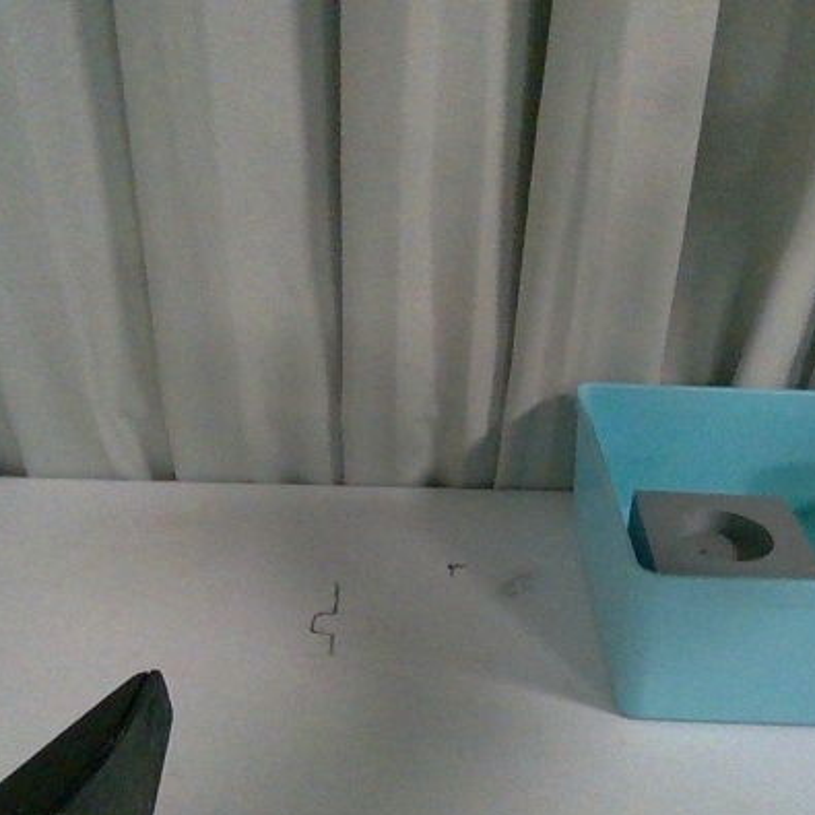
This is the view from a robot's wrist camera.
Moving straight along its axis, the tool tip reaches the level of the blue box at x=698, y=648 after 24.7 cm.
Measured sideways from the fingers, the position of the blue box is 13.7 cm right.
